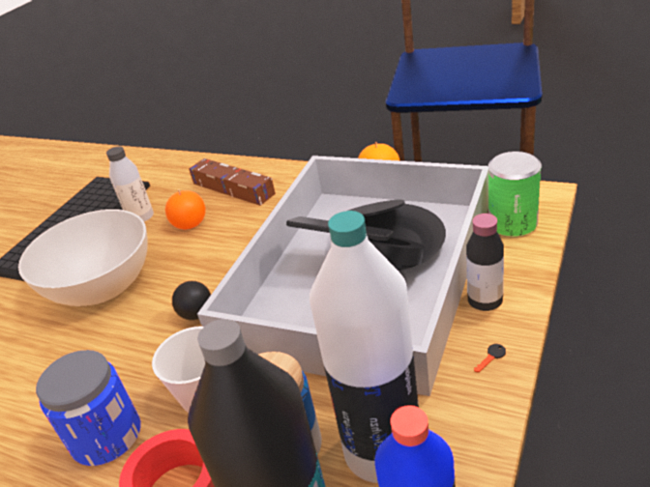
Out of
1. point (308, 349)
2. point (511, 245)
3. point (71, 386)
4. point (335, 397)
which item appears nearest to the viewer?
point (335, 397)

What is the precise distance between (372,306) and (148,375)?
0.44 m

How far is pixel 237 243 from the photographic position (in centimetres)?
107.1

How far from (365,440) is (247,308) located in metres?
0.34

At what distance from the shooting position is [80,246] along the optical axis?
1.07 metres

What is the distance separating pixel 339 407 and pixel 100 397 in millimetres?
272

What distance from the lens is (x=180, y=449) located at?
0.72 meters

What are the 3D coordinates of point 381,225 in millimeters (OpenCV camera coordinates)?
(91, -29, 1036)

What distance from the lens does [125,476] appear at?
2.236 feet

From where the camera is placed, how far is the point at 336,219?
53.6 cm

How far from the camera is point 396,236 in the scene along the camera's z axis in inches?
39.78

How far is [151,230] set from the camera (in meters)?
1.14

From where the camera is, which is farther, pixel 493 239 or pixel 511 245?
pixel 511 245

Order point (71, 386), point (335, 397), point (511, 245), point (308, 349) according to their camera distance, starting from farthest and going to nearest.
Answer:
point (511, 245), point (308, 349), point (71, 386), point (335, 397)

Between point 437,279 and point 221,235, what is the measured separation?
1.264ft

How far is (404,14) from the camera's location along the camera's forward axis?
2083 mm

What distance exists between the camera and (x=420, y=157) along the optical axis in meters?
2.40

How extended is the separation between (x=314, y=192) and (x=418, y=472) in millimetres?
661

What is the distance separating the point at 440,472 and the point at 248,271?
46.9 centimetres

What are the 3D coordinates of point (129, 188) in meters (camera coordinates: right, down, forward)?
(-0.340, -0.095, 1.127)

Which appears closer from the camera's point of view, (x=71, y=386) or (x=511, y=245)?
(x=71, y=386)

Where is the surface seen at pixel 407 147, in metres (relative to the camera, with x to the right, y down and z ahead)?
(0.331, -0.385, 2.583)

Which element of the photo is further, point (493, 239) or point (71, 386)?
point (493, 239)
